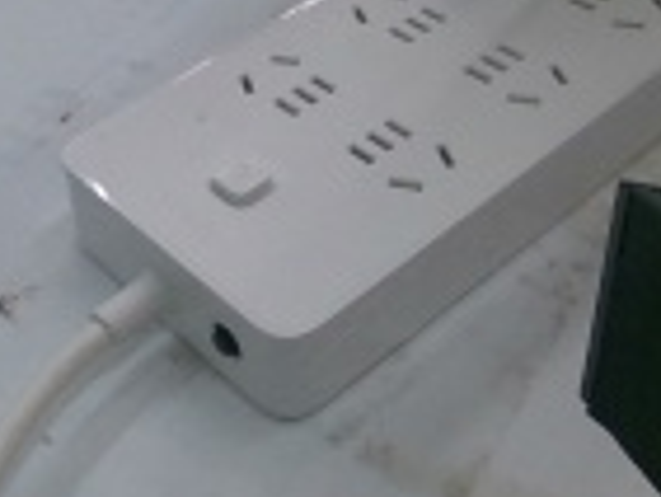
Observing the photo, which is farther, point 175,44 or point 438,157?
point 175,44

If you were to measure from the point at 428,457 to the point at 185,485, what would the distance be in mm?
53

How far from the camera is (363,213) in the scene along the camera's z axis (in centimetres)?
23.6

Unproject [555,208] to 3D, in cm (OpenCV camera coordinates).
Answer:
(5.4, -1.0, 26.7)

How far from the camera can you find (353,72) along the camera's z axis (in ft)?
0.89

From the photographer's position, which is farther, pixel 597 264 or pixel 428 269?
pixel 597 264

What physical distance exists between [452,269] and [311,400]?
0.147ft

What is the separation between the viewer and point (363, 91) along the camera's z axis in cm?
26.5

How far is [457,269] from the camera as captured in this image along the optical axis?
247 mm

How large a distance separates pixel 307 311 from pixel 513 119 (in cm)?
7.8

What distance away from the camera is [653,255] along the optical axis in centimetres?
10.3

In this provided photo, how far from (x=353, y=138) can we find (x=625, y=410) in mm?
153

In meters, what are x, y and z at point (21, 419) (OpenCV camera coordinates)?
(-0.068, 0.038, 0.217)

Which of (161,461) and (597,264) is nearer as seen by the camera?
(161,461)

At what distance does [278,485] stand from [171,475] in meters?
0.02

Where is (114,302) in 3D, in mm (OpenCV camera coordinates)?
(-50, 12, 231)

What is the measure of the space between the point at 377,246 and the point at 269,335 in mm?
34

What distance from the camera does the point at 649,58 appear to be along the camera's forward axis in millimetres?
274

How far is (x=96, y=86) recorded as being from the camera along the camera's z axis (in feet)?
1.04

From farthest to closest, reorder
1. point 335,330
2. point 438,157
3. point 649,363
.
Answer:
point 438,157 > point 335,330 > point 649,363

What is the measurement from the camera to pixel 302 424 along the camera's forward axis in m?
0.23

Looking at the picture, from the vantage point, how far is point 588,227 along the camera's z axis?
274 mm

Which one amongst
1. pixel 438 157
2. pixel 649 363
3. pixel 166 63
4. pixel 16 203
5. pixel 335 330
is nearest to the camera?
pixel 649 363
